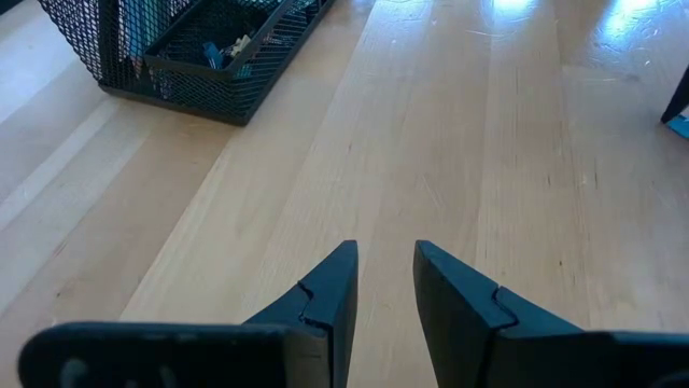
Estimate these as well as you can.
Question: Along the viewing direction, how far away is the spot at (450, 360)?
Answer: 7.6 cm.

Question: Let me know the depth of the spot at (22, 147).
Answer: 19.8 cm.

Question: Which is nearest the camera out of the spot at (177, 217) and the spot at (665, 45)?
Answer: The spot at (177, 217).

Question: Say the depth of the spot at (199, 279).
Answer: 15.2 cm.

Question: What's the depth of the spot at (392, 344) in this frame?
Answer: 13.5 cm.

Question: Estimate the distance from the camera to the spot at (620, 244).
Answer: 15.8 cm.

